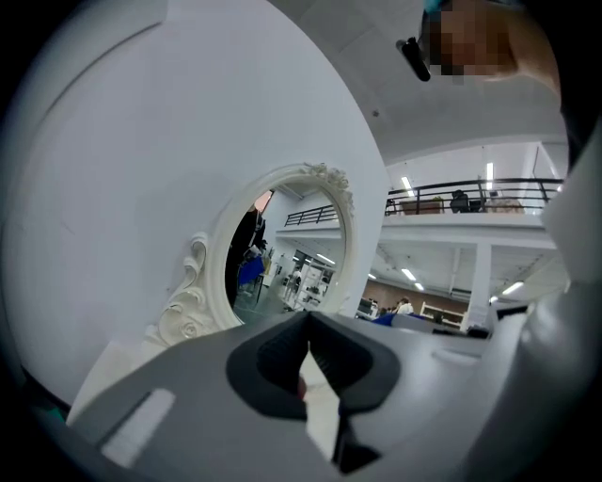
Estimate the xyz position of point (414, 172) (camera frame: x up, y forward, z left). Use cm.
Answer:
(195.0, 322.2, -308.9)

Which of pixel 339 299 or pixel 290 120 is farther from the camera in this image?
pixel 339 299

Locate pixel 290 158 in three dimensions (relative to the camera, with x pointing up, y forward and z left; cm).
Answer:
(28.1, 44.0, 5.2)

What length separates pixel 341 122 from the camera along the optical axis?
0.59 metres

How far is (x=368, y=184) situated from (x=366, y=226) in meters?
0.25

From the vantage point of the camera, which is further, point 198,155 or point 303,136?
point 303,136

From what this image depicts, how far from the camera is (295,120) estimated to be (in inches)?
17.46

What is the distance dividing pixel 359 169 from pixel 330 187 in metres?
0.31

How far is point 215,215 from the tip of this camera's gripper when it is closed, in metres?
0.35

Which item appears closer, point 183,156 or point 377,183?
point 183,156

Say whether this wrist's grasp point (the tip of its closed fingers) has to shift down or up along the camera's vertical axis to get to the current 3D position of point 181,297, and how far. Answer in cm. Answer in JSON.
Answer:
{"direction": "down", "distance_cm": 8.4}

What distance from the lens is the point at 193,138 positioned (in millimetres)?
271

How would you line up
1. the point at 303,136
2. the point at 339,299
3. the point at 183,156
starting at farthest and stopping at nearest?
the point at 339,299 > the point at 303,136 > the point at 183,156

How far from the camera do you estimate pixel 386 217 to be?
2.72 m

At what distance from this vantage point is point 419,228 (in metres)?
2.18

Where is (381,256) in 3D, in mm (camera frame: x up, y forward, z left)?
(-444, 3802, -2186)

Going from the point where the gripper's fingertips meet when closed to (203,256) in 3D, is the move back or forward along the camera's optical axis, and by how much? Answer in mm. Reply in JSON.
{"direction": "forward", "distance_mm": 186}

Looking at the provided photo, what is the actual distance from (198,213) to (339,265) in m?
0.55

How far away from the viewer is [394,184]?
162.02 inches

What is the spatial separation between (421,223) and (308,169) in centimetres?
263.8

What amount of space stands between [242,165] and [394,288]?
6786mm

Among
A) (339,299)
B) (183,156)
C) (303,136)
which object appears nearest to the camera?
(183,156)

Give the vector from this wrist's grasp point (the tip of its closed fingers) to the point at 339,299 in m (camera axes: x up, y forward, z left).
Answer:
(-0.200, 0.468, -0.136)

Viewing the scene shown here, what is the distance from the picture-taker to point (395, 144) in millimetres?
3125

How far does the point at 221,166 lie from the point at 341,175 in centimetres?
41.1

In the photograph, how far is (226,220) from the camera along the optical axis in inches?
12.53

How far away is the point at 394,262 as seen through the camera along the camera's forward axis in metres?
4.01
